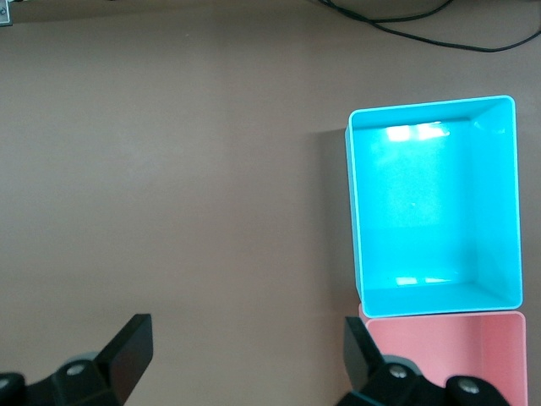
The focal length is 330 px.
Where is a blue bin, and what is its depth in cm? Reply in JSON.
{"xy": [433, 171], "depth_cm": 57.2}
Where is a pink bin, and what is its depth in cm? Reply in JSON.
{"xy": [478, 344], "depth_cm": 58.2}
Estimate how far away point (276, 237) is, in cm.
59.7
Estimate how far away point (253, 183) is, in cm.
59.2
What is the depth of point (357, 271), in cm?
52.1
